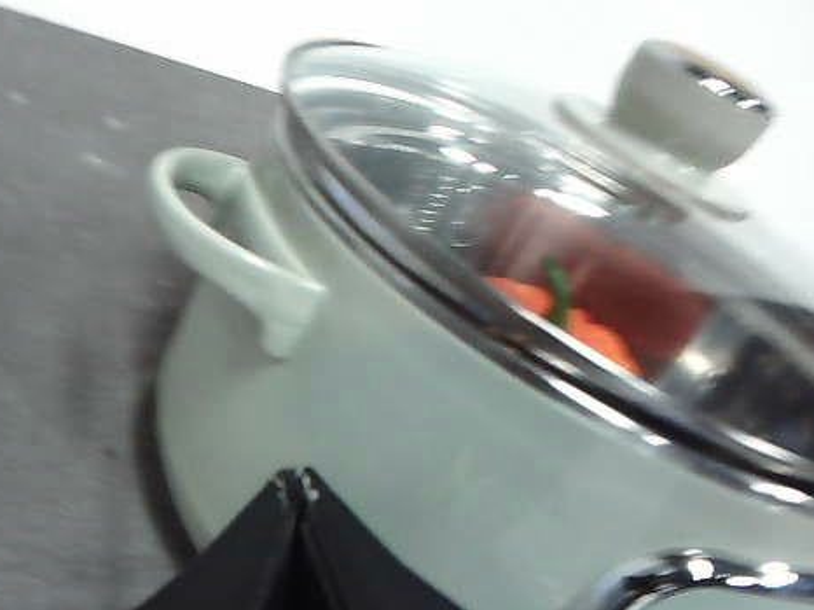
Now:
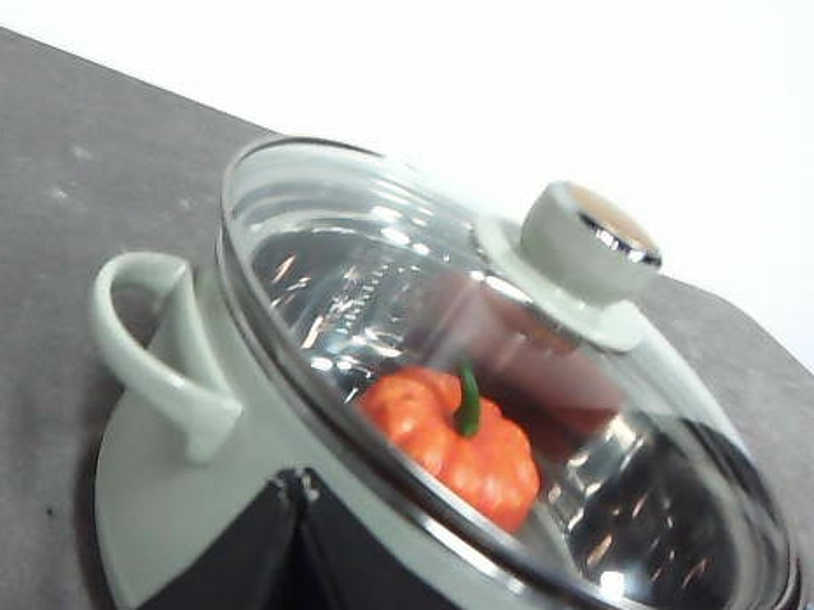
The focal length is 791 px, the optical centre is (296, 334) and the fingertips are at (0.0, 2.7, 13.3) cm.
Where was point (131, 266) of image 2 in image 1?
[189, 163]
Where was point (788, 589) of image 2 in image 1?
out of view
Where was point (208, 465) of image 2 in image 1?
[288, 359]
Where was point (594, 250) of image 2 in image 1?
[702, 100]
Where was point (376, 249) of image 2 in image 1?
[436, 169]
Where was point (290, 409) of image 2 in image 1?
[385, 281]
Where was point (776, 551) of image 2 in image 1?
out of view
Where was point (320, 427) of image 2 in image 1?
[423, 296]
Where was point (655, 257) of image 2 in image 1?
[768, 108]
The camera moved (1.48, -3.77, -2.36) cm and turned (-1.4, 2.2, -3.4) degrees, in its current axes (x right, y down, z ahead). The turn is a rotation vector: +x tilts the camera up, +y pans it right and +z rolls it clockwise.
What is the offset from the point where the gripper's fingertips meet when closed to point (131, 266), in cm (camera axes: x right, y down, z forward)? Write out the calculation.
Match in image 1: (189, 163)
Lens distortion: small
With the camera's turn undone = (189, 163) rotated by (1.4, -2.2, 3.4) degrees = (168, 135)
Disparity in y = 135 - 266 = -131 px
Pixels from centre = 135 - 334 = -199 px
Depth = (focal length * move down - pixels from centre * move ahead) / disparity = (791 * (-3.77) - (-199) * (-2.36)) / (-131) = (-2982.07 - 469.64) / (-131) = -3451.71 / (-131) = 26.3 cm
Right of the camera = (x - centre x) * depth / focal length = (131 - 296) * 26.3 / 791 = -5.5 cm
Down from the camera = (y - centre y) * depth / focal length = (266 - 334) * 26.3 / 791 = -2.3 cm
From the fingertips = (right, down, depth) - fingertips = (-5.5, -2.3, 26.3) - (0.0, 2.7, 13.3) = (-5.5, -5.0, 13.0) cm
Between the fingers? no
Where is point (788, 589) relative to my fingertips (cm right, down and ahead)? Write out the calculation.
Match in image 1: out of view, so can't triangulate
Estimated depth: about 25.3 cm
Right of the camera = (x - centre x) * depth / focal length = (788 - 296) * 25.3 / 791 = 15.7 cm
Down from the camera = (y - centre y) * depth / focal length = (589 - 334) * 25.3 / 791 = 8.2 cm
From the fingertips = (right, down, depth) - fingertips = (15.7, 8.2, 25.3) - (0.0, 2.7, 13.3) = (15.7, 5.5, 12.0) cm
Between the fingers? no
